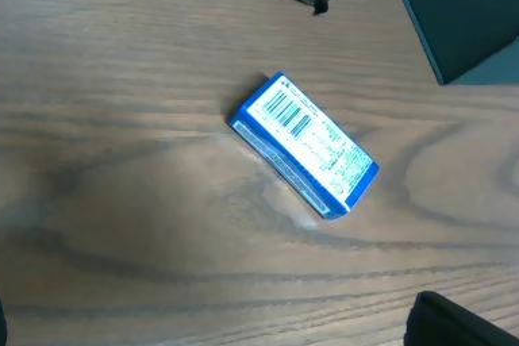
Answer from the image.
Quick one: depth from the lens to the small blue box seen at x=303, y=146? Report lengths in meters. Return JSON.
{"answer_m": 0.22}

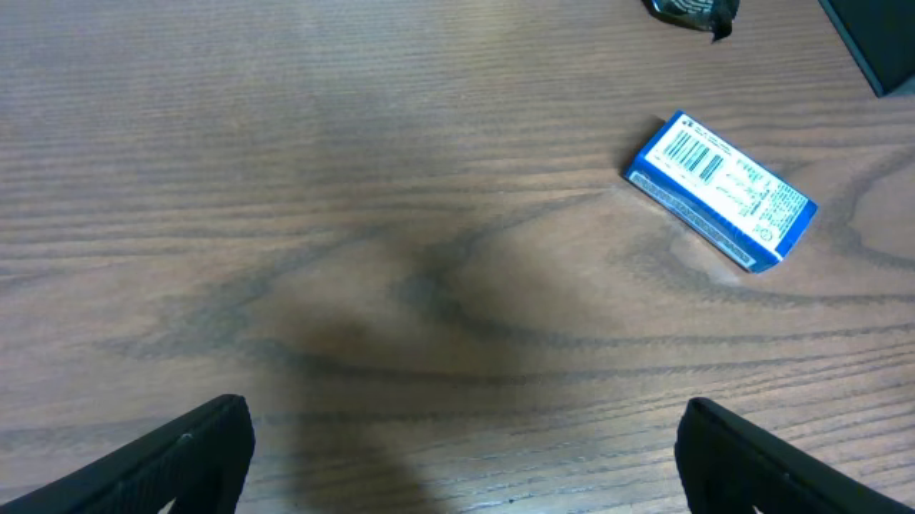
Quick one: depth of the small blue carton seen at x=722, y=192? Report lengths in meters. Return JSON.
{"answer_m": 0.20}

